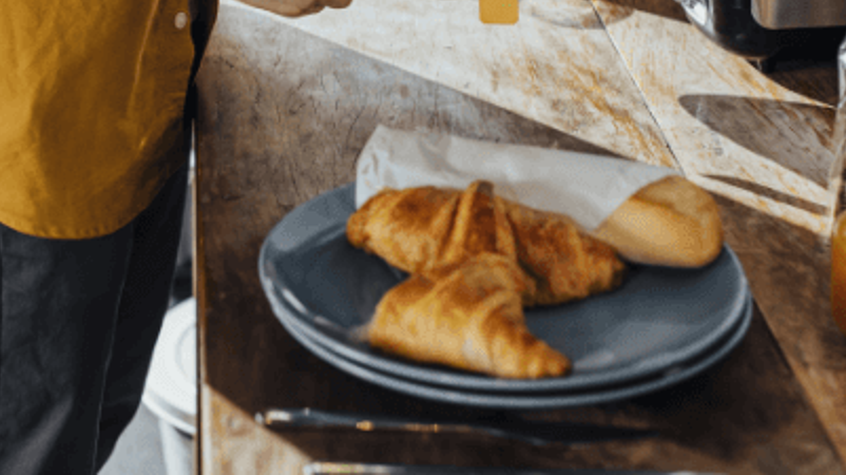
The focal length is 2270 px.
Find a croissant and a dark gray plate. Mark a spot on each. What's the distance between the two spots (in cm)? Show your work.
Croissant: pixel (484, 231), depth: about 126.9 cm
Dark gray plate: pixel (577, 328), depth: about 124.1 cm
Offset in the image plane: about 7.0 cm
Depth offset = 126.9 - 124.1 = 2.8 cm
Total distance = sqrt(offset in the image plane^2 + depth offset^2) = sqrt(7.0^2 + 2.8^2) = 7.5 cm
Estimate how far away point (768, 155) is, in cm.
153.2
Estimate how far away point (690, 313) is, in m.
1.243
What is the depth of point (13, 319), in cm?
151.7
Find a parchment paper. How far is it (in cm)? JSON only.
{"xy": [507, 172], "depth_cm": 135.9}
